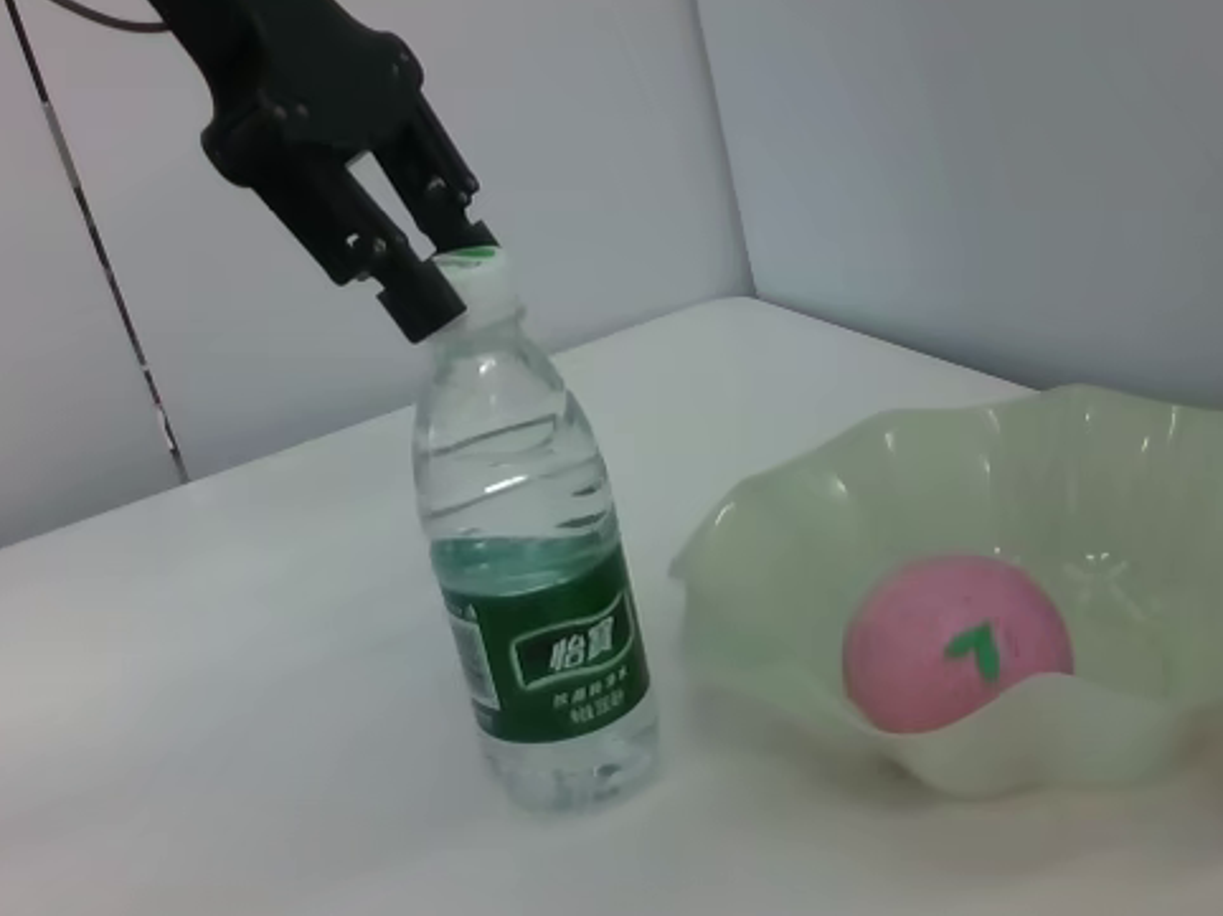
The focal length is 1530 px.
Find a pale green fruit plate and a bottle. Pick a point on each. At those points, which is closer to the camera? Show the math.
Pale green fruit plate: at (1165, 521), depth ≈ 53.9 cm
Bottle: at (518, 508), depth ≈ 45.0 cm
Depths: 45.0 < 53.9
Answer: bottle
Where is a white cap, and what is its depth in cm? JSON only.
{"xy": [478, 272], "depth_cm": 43.3}
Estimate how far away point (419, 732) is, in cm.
56.5
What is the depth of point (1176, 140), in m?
0.62
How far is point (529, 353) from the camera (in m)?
0.45
